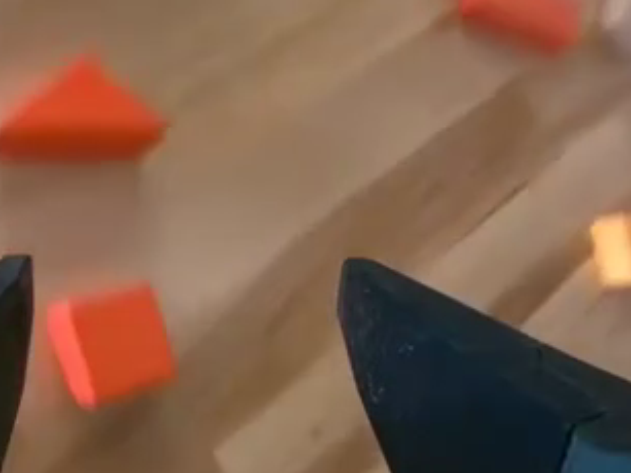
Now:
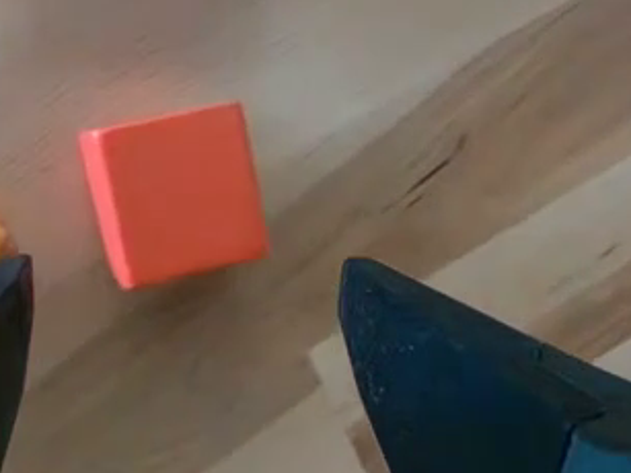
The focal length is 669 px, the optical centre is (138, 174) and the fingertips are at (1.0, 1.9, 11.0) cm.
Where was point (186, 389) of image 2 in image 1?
out of view
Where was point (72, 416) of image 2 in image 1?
out of view
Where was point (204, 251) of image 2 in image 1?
[137, 376]
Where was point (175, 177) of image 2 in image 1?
[115, 328]
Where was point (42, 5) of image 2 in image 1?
[22, 230]
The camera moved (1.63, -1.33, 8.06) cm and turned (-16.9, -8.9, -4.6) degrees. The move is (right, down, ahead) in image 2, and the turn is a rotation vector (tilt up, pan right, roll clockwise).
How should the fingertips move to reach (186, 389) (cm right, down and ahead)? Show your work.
Match in image 1: out of view, so can't triangulate
Depth by eye ~ 15.4 cm
Right of the camera = (x - centre x) * depth / focal length = (186 - 138) * 15.4 / 669 = 1.1 cm
Down from the camera = (y - centre y) * depth / focal length = (389 - 174) * 15.4 / 669 = 4.9 cm
From the fingertips = (right, down, depth) - fingertips = (1.1, 4.9, 15.4) - (1.0, 1.9, 11.0) = (0.1, 3.0, 4.4) cm
Between the fingers? no
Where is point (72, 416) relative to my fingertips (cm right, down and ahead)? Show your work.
Match in image 1: out of view, so can't triangulate
Depth by eye ~ 15.0 cm
Right of the camera = (x - centre x) * depth / focal length = (72 - 138) * 15.0 / 669 = -1.5 cm
Down from the camera = (y - centre y) * depth / focal length = (416 - 174) * 15.0 / 669 = 5.4 cm
From the fingertips = (right, down, depth) - fingertips = (-1.5, 5.4, 15.0) - (1.0, 1.9, 11.0) = (-2.5, 3.5, 4.0) cm
Between the fingers? no
